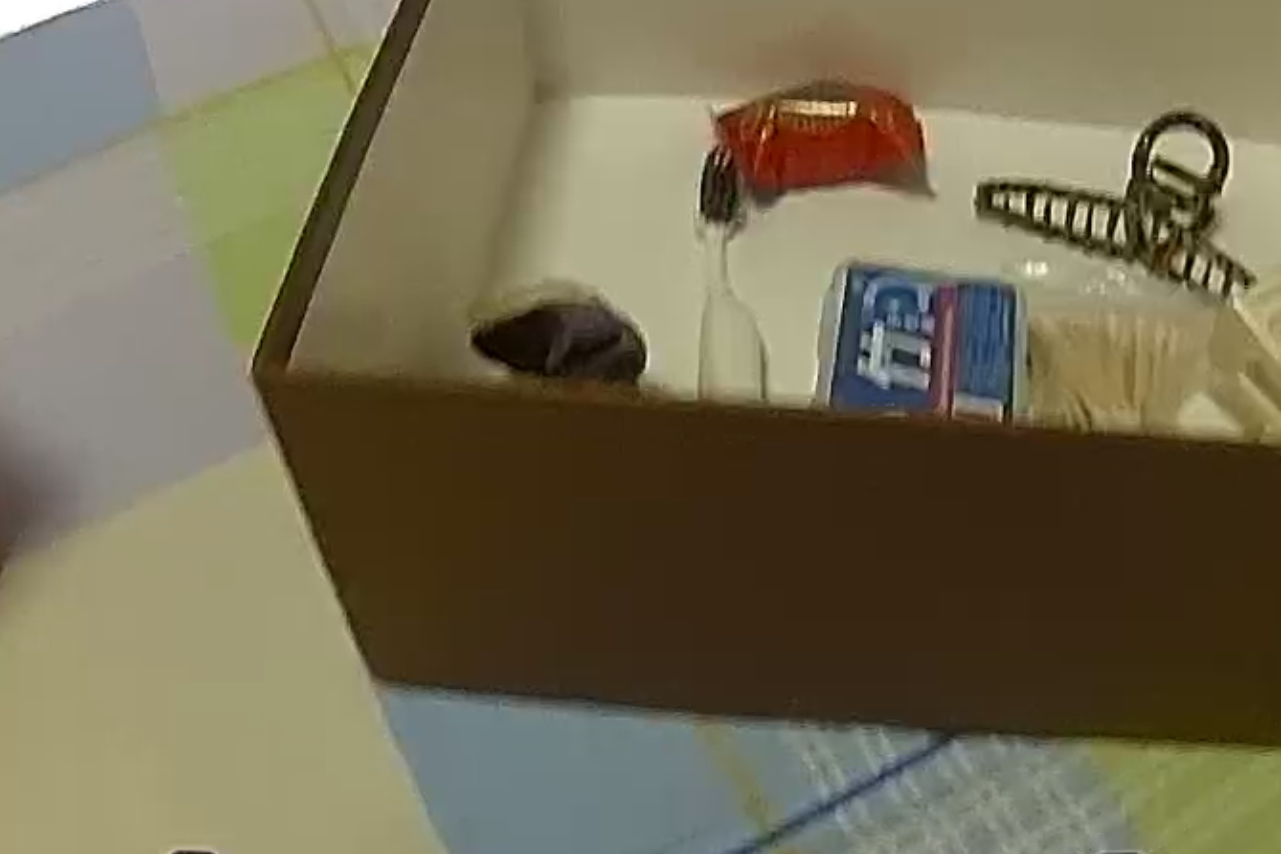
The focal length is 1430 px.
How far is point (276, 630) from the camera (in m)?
0.367
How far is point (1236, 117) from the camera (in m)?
0.461
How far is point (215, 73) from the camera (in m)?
0.515
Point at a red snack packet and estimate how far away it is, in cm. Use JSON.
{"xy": [826, 129], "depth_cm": 44.1}
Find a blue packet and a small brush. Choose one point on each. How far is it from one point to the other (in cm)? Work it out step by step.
Blue packet: pixel (933, 343), depth ≈ 37.6 cm
Small brush: pixel (730, 353), depth ≈ 40.8 cm
Difference in the image plane ≈ 5.3 cm
Depth difference = 40.8 - 37.6 = 3.2 cm
Total distance = √(difference in the image plane² + depth difference²) = √(5.3² + 3.2²) = 6.2 cm
